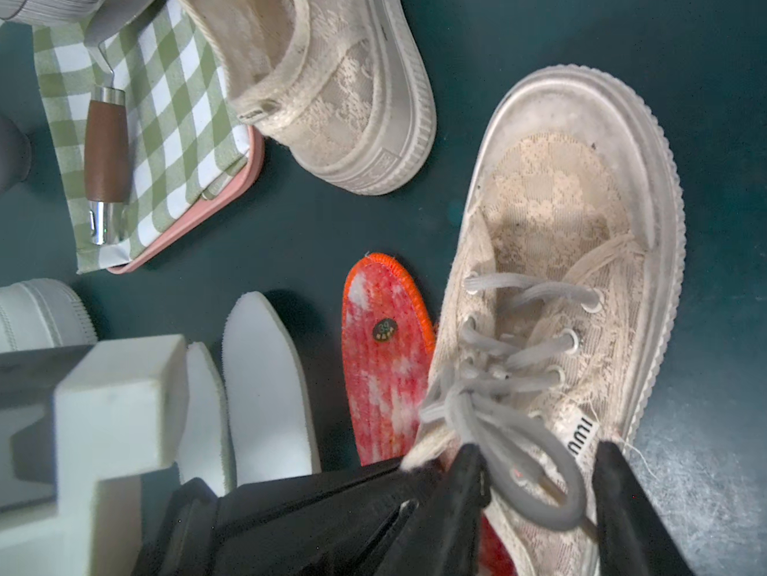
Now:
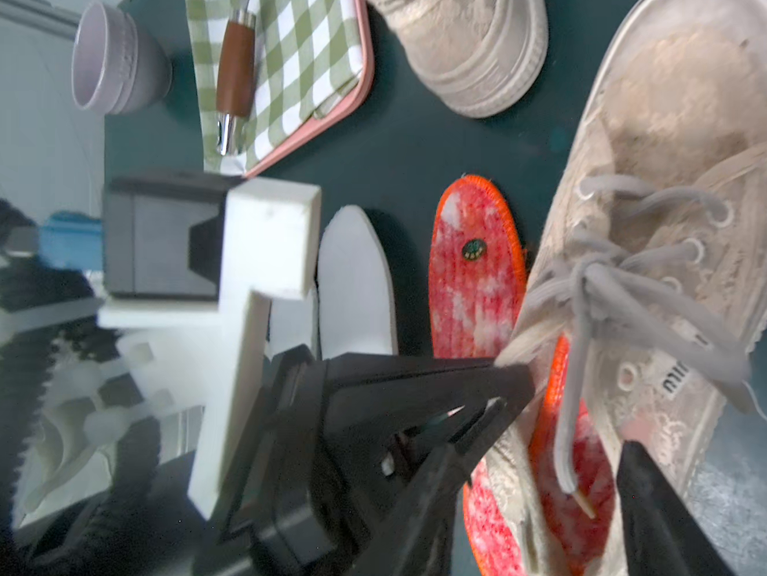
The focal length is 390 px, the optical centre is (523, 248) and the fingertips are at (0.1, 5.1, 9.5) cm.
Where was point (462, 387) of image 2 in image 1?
[365, 503]
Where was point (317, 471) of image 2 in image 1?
out of view
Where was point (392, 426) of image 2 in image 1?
[288, 571]
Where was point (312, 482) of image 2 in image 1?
out of view
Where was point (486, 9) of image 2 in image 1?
[362, 104]
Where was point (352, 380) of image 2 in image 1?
[242, 523]
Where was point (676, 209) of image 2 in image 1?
[551, 302]
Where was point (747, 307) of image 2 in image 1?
[625, 382]
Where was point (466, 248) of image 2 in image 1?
[376, 329]
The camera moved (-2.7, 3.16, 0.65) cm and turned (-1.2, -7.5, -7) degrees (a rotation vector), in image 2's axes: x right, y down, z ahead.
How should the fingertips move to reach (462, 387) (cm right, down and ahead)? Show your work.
Match in image 1: (365, 503)
Lens distortion: small, but non-square pixels can throw off triangulation
Estimated depth ≈ 15.4 cm
Right of the camera ≈ -2.4 cm
Down from the camera ≈ 5.1 cm
Offset = (right, down, depth) − fingertips = (-2.4, 5.1, 15.4) − (0.1, 5.1, 9.5) = (-2.5, 0.0, 5.9) cm
Between the fingers? no
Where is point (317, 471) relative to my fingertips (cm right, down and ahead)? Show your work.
Match in image 1: out of view, so can't triangulate
Estimated depth ≈ 12.0 cm
Right of the camera ≈ -6.4 cm
Down from the camera ≈ 6.4 cm
Offset = (right, down, depth) − fingertips = (-6.4, 6.4, 12.0) − (0.1, 5.1, 9.5) = (-6.5, 1.3, 2.5) cm
Between the fingers? no
